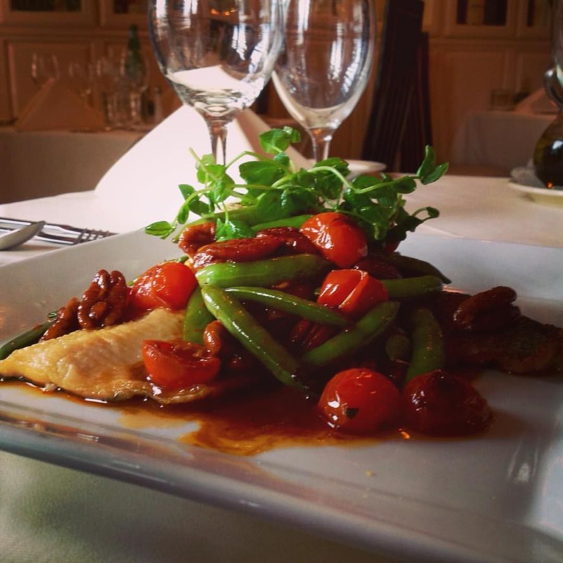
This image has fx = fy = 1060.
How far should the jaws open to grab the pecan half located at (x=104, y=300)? 15 millimetres or so.
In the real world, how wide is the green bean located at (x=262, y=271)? Close to 8 millimetres.
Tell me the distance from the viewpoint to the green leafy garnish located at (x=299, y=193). Close to 383 millimetres.
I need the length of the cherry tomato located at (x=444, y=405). Approximately 26 millimetres.
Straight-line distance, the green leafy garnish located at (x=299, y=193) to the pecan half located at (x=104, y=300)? Around 80 millimetres, point to point.
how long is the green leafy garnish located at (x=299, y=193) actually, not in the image It's about 94 millimetres long.
